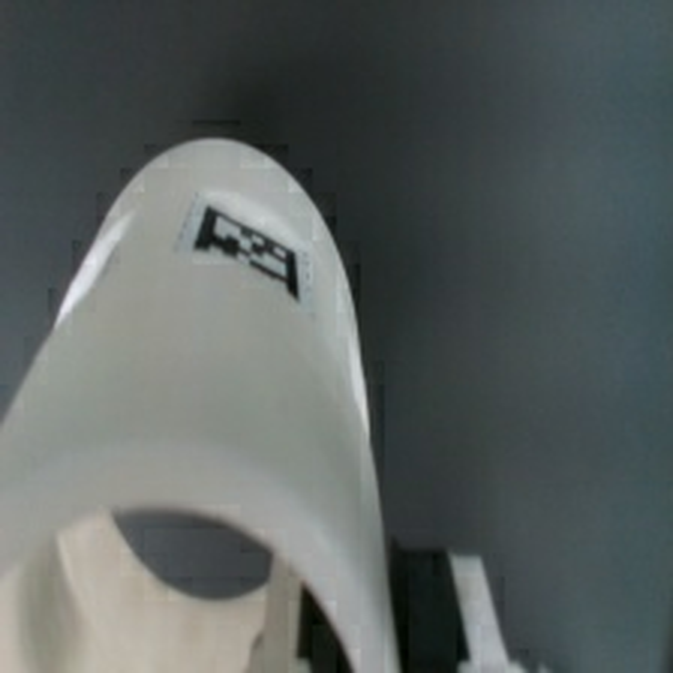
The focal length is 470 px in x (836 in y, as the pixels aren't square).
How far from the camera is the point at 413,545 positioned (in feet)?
0.668

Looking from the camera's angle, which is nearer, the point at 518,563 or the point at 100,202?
the point at 100,202

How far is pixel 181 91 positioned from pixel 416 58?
0.285 ft

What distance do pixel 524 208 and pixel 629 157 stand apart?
0.148ft

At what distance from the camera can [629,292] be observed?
0.658 ft

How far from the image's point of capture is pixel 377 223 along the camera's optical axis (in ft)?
0.609

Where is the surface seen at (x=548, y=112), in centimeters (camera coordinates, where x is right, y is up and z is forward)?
(8.1, 4.8, 18.7)

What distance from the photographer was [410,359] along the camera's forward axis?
0.635 ft

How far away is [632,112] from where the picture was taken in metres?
0.191

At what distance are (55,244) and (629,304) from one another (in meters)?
0.228

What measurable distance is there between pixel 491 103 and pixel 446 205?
2.8 cm

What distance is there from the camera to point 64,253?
17.5cm

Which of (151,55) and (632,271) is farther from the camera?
(632,271)

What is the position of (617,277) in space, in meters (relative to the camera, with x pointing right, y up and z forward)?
(0.115, 0.013, 0.199)

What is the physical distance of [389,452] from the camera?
0.197m

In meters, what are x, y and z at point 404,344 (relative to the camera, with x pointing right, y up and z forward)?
(0.026, -0.003, 0.193)

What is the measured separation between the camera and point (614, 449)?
0.684 ft

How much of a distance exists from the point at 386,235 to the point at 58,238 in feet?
0.398

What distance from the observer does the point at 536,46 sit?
184mm

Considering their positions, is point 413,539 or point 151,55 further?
point 413,539

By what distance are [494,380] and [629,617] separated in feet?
0.314
